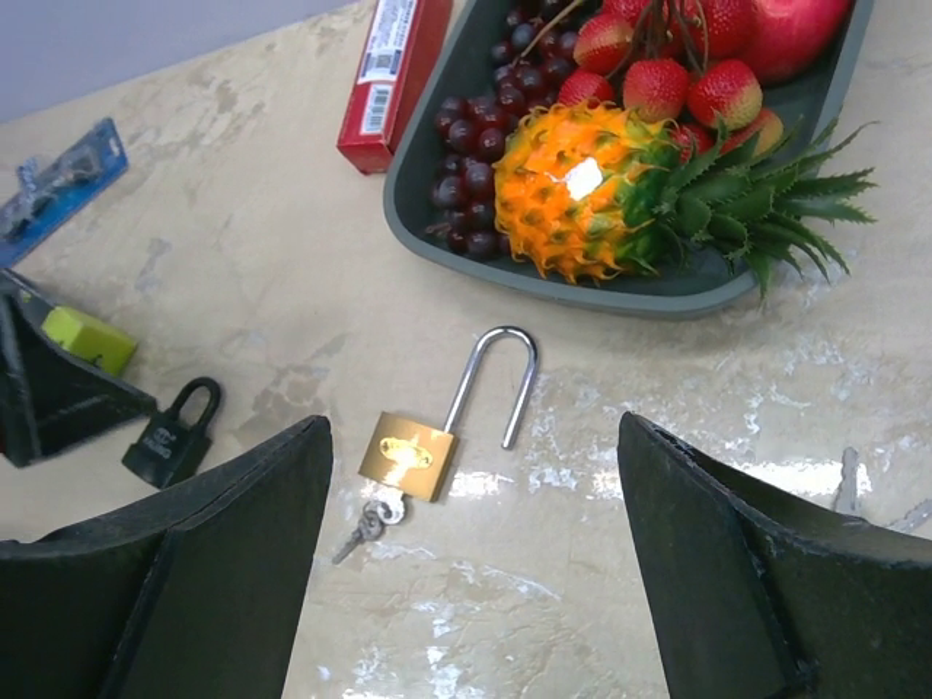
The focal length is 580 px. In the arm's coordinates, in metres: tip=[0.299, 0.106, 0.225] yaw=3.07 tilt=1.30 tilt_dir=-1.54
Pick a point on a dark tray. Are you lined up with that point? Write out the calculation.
Dark tray: at (656, 299)
Where the gripper would land if lowered straight down: (604, 523)
Gap right in the picture ≈ 0.046 m
Gap up in the picture ≈ 0.104 m
Picture right, in the arm's axes = (cos(yaw), sin(yaw)) = (cos(3.07), sin(3.07)) = (-0.997, 0.072)
Picture up, in the arm's axes = (-sin(yaw), cos(yaw)) = (-0.072, -0.997)
Move = gap right × picture right + gap up × picture up = 0.046 × (-0.997, 0.072) + 0.104 × (-0.072, -0.997) = (-0.053, -0.100) m
Goal = tip + move = (0.299, 0.106) + (-0.053, -0.100) = (0.246, 0.006) m
Distance to move = √((-0.053)² + (-0.100)²) = 0.113 m
Lined up (within 0.02 m)? 0.113 ≥ 0.02, so no
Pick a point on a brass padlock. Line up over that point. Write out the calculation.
Brass padlock: at (407, 455)
Where the gripper would land if lowered straight down: (604, 523)
Gap right in the picture ≈ -0.121 m
Gap up in the picture ≈ 0.045 m
Picture right, in the arm's axes = (cos(yaw), sin(yaw)) = (cos(3.07), sin(3.07)) = (-0.997, 0.072)
Picture up, in the arm's axes = (-sin(yaw), cos(yaw)) = (-0.072, -0.997)
Move = gap right × picture right + gap up × picture up = -0.121 × (-0.997, 0.072) + 0.045 × (-0.072, -0.997) = (0.117, -0.054) m
Goal = tip + move = (0.299, 0.106) + (0.117, -0.054) = (0.416, 0.052) m
Distance to move = √(0.117² + (-0.054)²) = 0.129 m
Lined up to begin with (within 0.02 m)? 0.129 ≥ 0.02, so no
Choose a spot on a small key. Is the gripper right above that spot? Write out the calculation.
Small key: at (364, 530)
Where the gripper would land if lowered straight down: (604, 523)
Gap right in the picture ≈ -0.157 m
Gap up in the picture ≈ 0.001 m
Picture right, in the arm's axes = (cos(yaw), sin(yaw)) = (cos(3.07), sin(3.07)) = (-0.997, 0.072)
Picture up, in the arm's axes = (-sin(yaw), cos(yaw)) = (-0.072, -0.997)
Move = gap right × picture right + gap up × picture up = -0.157 × (-0.997, 0.072) + 0.001 × (-0.072, -0.997) = (0.156, -0.012) m
Goal = tip + move = (0.299, 0.106) + (0.156, -0.012) = (0.455, 0.094) m
Distance to move = √(0.156² + (-0.012)²) = 0.156 m
Lined up (within 0.02 m)? 0.156 ≥ 0.02, so no
